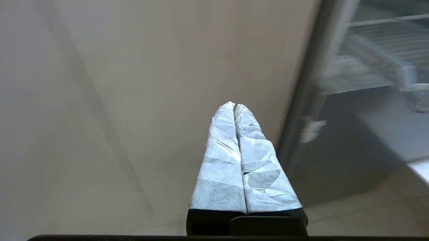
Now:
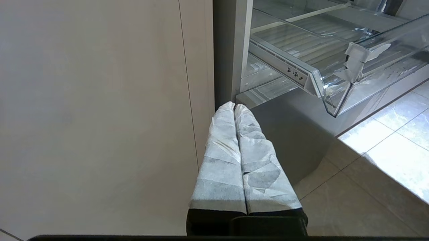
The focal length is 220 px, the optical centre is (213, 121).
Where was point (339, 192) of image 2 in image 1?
[396, 220]
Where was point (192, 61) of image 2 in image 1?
[290, 40]
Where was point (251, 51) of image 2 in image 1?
[343, 43]
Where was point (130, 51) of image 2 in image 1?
[246, 20]
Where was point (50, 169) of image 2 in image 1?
[160, 102]
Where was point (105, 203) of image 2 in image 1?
[182, 146]
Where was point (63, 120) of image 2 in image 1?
[183, 65]
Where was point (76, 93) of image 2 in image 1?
[198, 46]
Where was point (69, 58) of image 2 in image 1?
[205, 17]
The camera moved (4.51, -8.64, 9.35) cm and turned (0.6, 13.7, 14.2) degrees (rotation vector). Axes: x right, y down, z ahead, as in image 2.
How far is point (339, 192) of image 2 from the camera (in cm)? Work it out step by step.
Match in image 1: (396, 220)
Lens distortion: small
With the camera's turn undone = (396, 220) rotated by (-0.6, -13.7, -14.2) degrees = (336, 172)
Disparity in y = 172 − 192 = -20 px
Pixels from centre = 172 − 121 = 51 px
Depth = (focal length × move down − pixels from centre × move ahead) / disparity = (220 × (-8.64) − 51 × 9.35) / (-20) = (-1900.8 − 476.85) / (-20) = -2377.65 / (-20) = 118.9 cm
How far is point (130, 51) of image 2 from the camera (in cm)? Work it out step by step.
Match in image 1: (246, 20)
Lens distortion: small
With the camera's turn undone = (246, 20) rotated by (-0.6, -13.7, -14.2) degrees = (168, 24)
Disparity in x = 168 − 130 = 38 px
Pixels from centre = 168 − 213 = -45 px
Depth = (focal length × move right − pixels from centre × move ahead) / disparity = (220 × 4.51 − (-45) × 9.35) / 38 = (992.2 − (-420.75)) / 38 = 1412.95 / 38 = 37.2 cm
